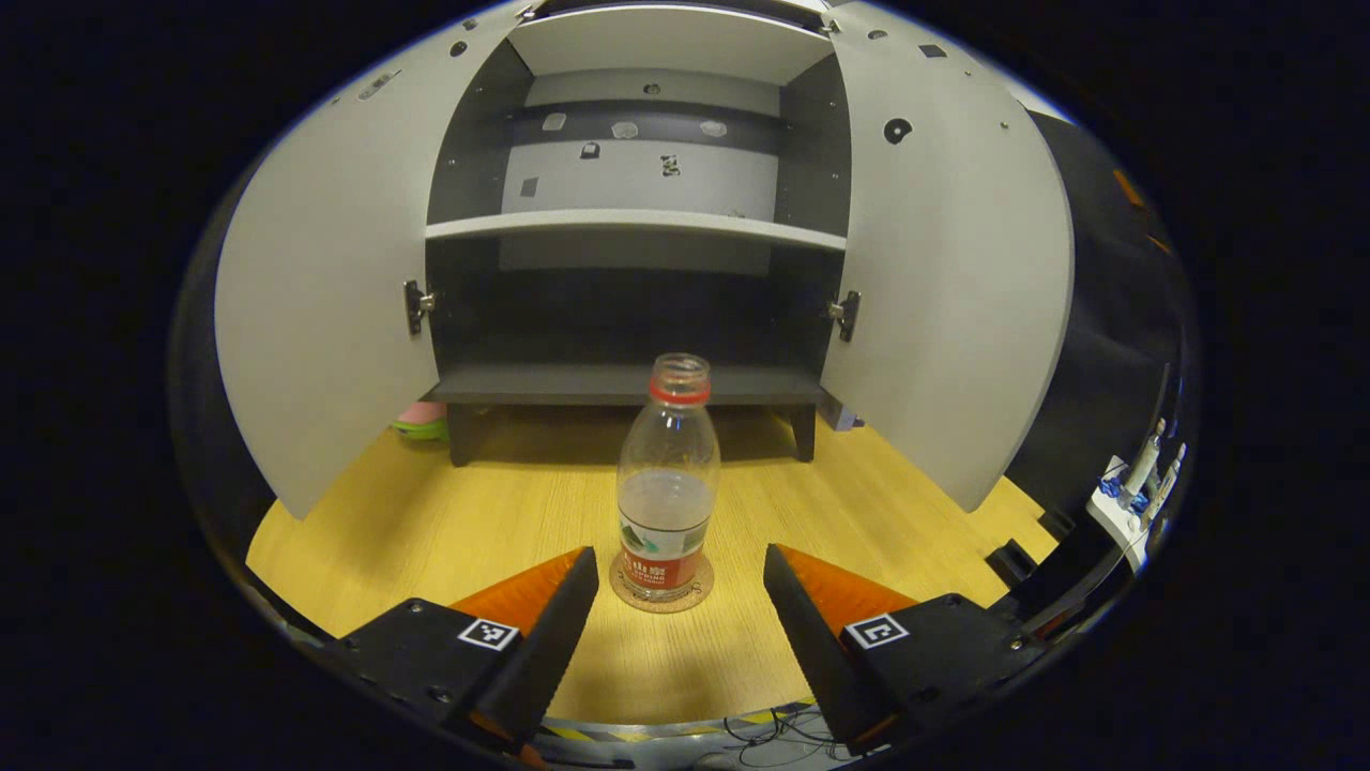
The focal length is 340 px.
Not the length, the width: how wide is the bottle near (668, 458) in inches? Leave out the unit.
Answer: 2.2
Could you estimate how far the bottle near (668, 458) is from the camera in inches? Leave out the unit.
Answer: 6.6
